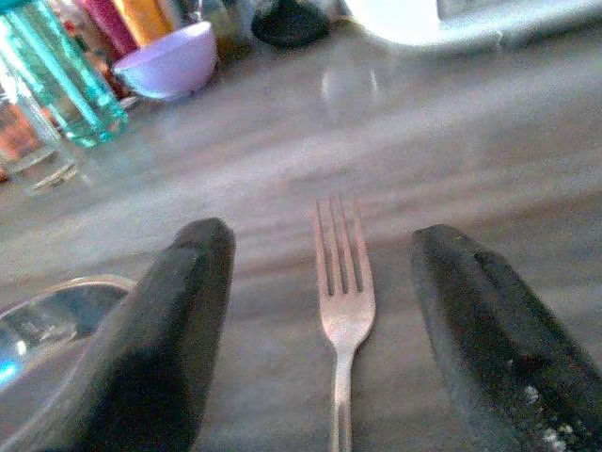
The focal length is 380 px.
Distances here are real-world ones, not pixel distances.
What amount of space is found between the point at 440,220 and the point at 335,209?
55mm

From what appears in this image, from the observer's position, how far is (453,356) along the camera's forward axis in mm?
77

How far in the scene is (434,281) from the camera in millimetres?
88

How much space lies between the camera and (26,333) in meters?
0.177

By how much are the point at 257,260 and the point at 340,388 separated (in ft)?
0.273

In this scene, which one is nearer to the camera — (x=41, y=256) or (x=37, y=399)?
(x=37, y=399)

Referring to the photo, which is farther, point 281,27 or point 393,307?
point 281,27

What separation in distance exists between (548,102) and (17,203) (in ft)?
1.629

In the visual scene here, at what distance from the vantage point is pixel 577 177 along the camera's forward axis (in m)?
0.158

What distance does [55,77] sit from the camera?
0.408 m

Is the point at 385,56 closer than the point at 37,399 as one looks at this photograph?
No

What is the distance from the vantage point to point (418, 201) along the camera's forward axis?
0.183 metres

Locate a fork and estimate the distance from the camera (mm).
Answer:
[342,312], 148 mm

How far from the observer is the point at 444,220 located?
0.548ft

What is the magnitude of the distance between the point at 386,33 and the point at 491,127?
0.450 feet

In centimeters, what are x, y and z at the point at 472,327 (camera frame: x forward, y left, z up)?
(7.0, -3.2, -1.9)

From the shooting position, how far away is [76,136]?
0.443 meters

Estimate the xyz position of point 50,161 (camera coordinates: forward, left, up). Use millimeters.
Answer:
(391, 258, 63)
